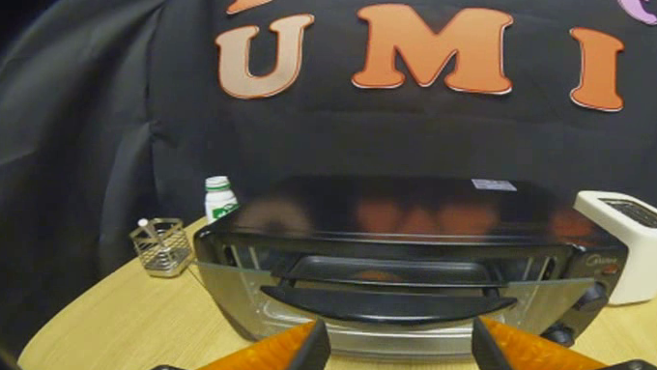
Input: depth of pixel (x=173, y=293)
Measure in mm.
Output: Estimated at 492 millimeters.
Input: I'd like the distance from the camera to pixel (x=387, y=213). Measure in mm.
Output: Around 303 millimeters.
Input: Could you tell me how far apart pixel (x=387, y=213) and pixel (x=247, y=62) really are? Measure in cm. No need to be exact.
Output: 70 centimeters
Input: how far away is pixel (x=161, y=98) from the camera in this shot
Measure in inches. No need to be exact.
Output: Around 35 inches.
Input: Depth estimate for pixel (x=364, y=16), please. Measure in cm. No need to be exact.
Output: About 66 centimeters.
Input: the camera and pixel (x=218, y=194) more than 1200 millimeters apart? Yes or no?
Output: No.
